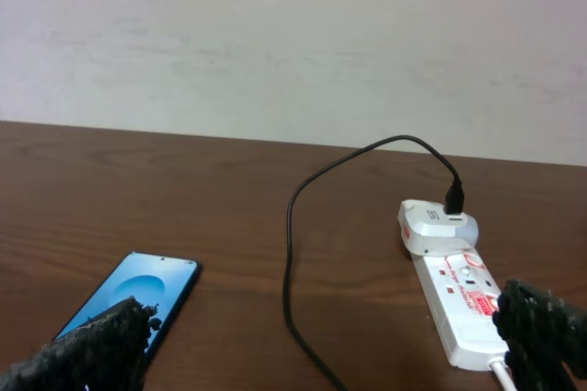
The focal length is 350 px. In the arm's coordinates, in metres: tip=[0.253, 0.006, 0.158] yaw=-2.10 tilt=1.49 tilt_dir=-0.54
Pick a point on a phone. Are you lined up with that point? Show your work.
Phone: at (150, 277)
Going straight down, the gripper lands: below the image
Error right in the image ~ -0.131 m
Error up in the image ~ 0.172 m
Image right, in the arm's axes = (cos(yaw), sin(yaw)) = (cos(-2.10), sin(-2.10)) = (-0.505, -0.863)
Image up, in the arm's axes = (-sin(yaw), cos(yaw)) = (0.863, -0.505)
Move = error right * image right + error up * image up = -0.131 * (-0.505, -0.863) + 0.172 * (0.863, -0.505) = (0.215, 0.026) m
Target = tip + move = (0.253, 0.006) + (0.215, 0.026) = (0.468, 0.032) m
Length of the move = sqrt(0.215**2 + 0.026**2) = 0.217 m
Lined up (within 0.02 m)? 0.217 >= 0.02, so no
